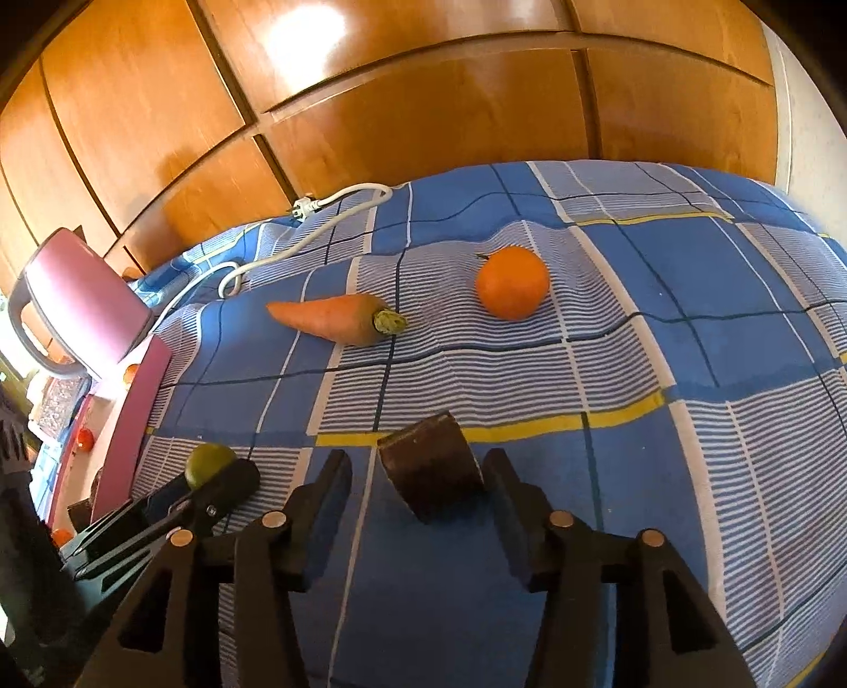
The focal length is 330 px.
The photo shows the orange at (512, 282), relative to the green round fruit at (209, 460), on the right.
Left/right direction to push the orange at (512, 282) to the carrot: left.
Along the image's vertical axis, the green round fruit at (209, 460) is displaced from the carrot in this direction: down.
